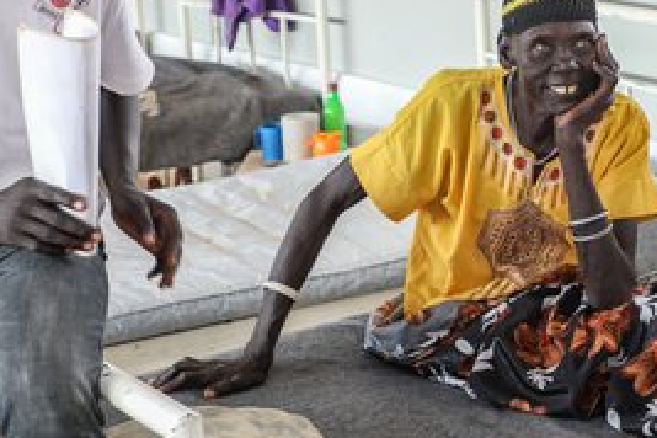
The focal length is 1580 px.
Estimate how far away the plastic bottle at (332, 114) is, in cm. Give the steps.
Edges: (338, 84), (338, 146)
Physical size: about 21.2 cm
Apparent size = 146 - 84 = 62 px
Distance from the camera = focal length * physical size / apparent size = 1580 * 21.2 / 62 = 540.3 cm
